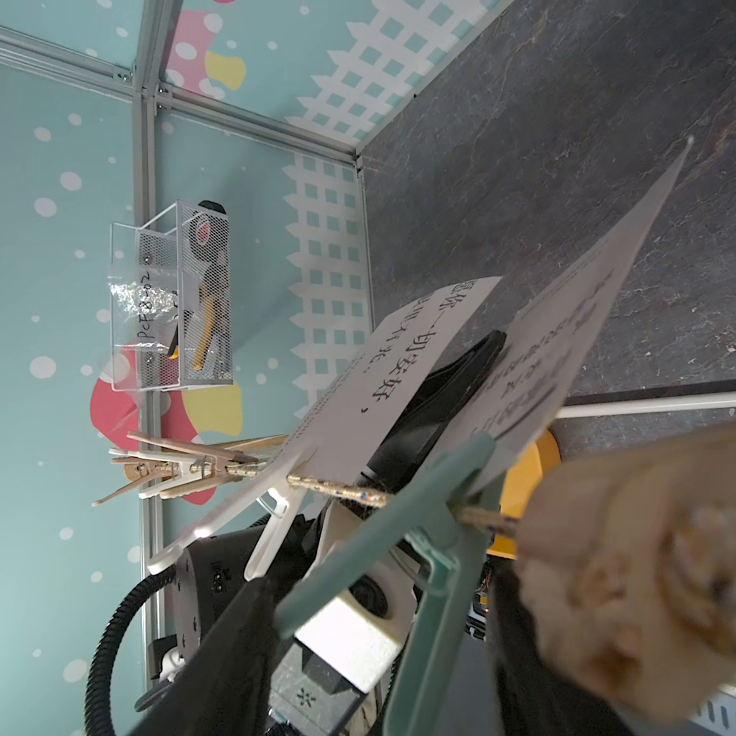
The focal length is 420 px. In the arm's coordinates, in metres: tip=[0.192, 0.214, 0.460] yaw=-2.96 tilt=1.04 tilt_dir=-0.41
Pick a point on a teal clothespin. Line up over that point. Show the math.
Teal clothespin: pixel (416, 517)
Going straight down, the gripper lands at: (378, 609)
Error right in the picture ~ 0.005 m
Error up in the picture ~ 0.019 m
Picture right, in the arm's axes = (cos(yaw), sin(yaw)) = (cos(-2.96), sin(-2.96)) = (-0.984, -0.181)
Picture up, in the arm's axes = (-sin(yaw), cos(yaw)) = (0.181, -0.984)
Move = error right * picture right + error up * picture up = 0.005 * (-0.984, -0.181) + 0.019 * (0.181, -0.984) = (-0.001, -0.020) m
Target = tip + move = (0.192, 0.214) + (-0.001, -0.020) = (0.191, 0.194) m
Length of the move = sqrt((-0.001)**2 + (-0.020)**2) = 0.02002 m
Lined up before moving (within 0.02 m)? 0.02002 >= 0.02, so no
